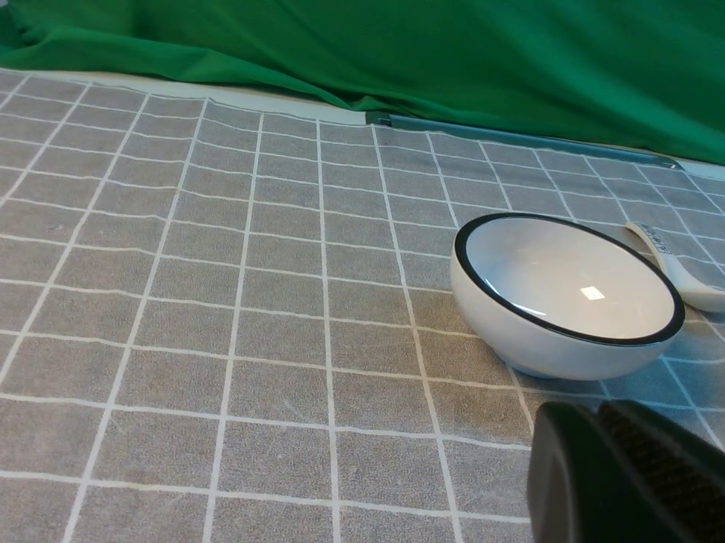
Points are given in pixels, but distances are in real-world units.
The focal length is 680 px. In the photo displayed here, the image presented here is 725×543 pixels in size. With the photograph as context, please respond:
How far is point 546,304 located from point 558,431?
0.941 ft

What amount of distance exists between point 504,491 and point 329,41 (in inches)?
17.55

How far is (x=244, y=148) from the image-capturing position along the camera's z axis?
52.5 centimetres

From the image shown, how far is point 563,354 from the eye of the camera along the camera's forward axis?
0.314m

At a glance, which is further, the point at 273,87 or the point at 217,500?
the point at 273,87

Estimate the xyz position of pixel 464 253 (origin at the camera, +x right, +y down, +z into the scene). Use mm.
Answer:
(52, -9, 352)

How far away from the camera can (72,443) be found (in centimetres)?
27.4

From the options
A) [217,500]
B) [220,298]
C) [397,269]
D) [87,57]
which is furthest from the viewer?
[87,57]

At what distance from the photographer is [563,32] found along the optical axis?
612 mm

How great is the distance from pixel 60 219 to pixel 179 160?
0.114 m

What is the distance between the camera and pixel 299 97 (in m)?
0.632

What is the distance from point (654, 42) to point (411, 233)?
1.073 feet

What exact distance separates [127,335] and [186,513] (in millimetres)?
107

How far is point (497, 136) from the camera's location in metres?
0.632

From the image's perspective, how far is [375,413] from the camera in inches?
12.63

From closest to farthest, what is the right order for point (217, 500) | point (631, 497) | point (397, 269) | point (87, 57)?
point (631, 497) < point (217, 500) < point (397, 269) < point (87, 57)

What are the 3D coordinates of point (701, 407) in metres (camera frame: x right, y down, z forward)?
(0.178, 0.072, 0.372)

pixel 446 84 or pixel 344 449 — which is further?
pixel 446 84

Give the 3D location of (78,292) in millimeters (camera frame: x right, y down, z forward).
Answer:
(-149, 11, 351)

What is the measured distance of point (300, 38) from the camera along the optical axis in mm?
611

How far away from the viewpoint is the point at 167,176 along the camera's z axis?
46.7 cm

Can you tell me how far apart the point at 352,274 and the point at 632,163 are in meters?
0.356

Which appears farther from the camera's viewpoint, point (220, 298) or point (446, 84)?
point (446, 84)
